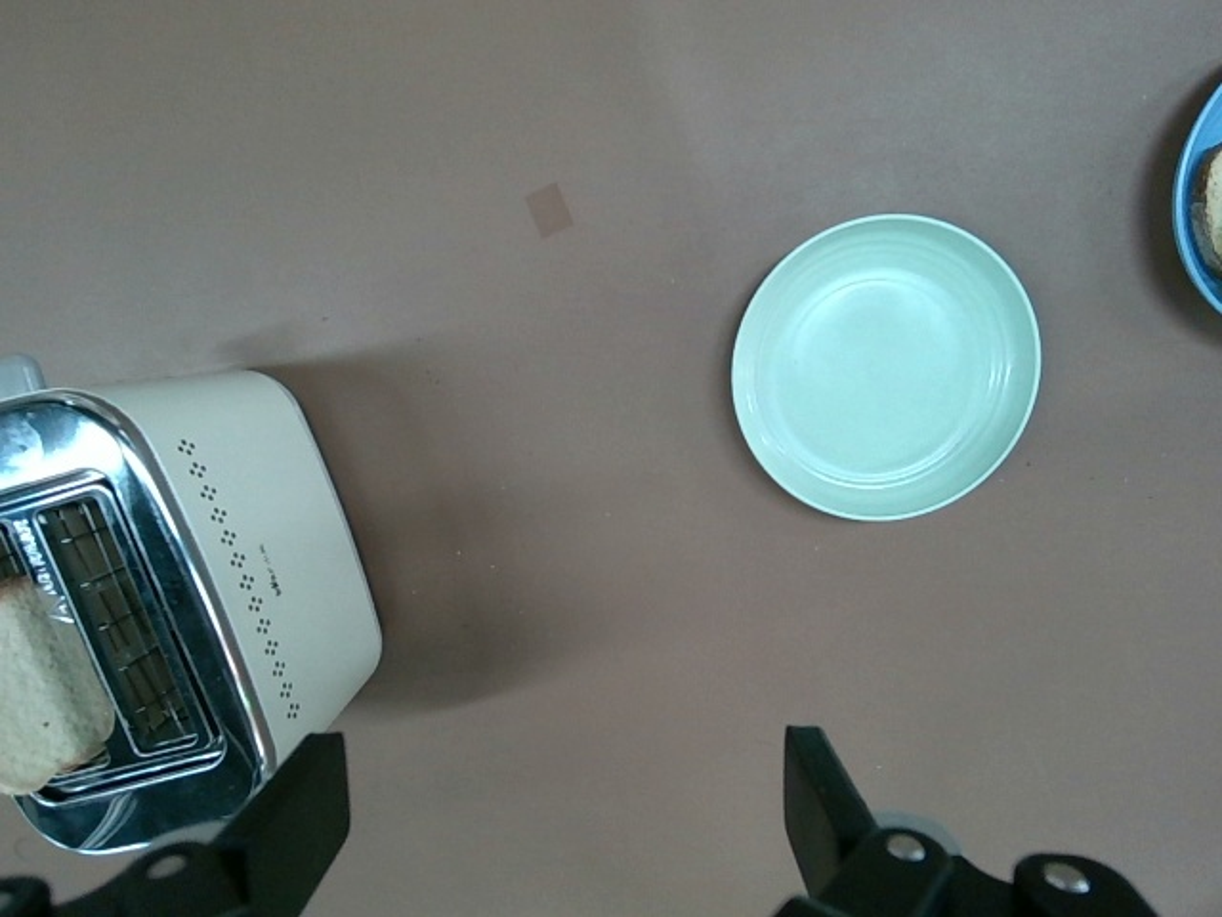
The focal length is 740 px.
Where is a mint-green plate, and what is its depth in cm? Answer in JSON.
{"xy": [884, 381], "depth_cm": 50.0}
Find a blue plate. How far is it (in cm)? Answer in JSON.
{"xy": [1180, 209], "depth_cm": 45.9}
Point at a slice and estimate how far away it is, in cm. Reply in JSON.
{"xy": [58, 715], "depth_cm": 38.0}
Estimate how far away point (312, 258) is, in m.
0.515
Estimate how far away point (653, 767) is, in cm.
57.3
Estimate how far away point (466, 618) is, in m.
0.559
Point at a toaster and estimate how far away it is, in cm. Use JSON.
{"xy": [172, 507], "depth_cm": 36.8}
